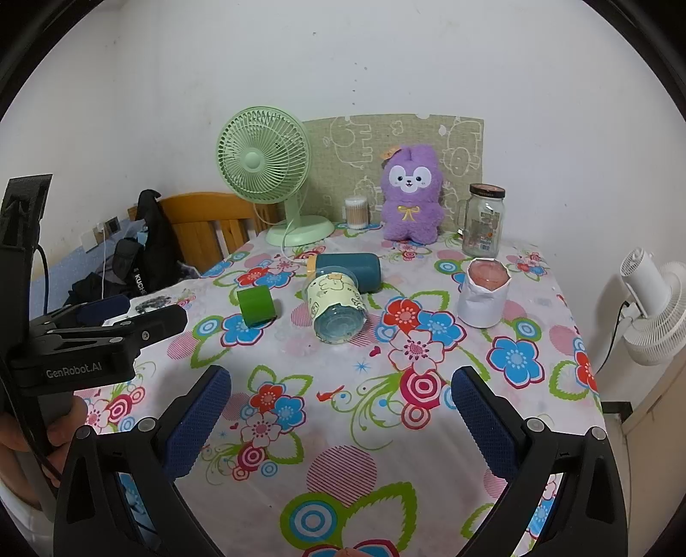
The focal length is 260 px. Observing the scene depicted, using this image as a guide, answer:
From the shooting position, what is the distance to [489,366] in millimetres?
254

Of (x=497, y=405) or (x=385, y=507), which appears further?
(x=385, y=507)

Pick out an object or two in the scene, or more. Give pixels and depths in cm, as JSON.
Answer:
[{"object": "cartoon sleeve", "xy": [334, 291], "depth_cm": 29.7}, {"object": "white paper-wrapped cup", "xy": [484, 296], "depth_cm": 27.8}, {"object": "green cup", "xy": [256, 306], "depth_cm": 33.8}]

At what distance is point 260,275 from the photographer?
1.577 ft

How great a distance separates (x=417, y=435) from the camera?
0.672 feet

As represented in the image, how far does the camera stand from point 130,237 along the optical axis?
2.802ft

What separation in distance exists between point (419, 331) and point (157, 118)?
116.5cm

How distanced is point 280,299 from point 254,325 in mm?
65

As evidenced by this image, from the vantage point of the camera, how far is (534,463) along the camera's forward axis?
4.6cm

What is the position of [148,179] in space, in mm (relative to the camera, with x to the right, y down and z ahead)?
(-863, -508, 871)

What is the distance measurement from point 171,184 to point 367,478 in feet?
3.699

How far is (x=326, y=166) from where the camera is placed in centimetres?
61.8

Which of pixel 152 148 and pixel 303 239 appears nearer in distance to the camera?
pixel 303 239

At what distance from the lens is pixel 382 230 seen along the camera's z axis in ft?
2.001

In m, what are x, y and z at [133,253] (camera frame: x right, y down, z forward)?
(-0.770, -0.147, 0.750)

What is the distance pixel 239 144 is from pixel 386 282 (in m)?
0.386

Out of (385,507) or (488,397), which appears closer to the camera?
(488,397)

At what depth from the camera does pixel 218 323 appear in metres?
0.370
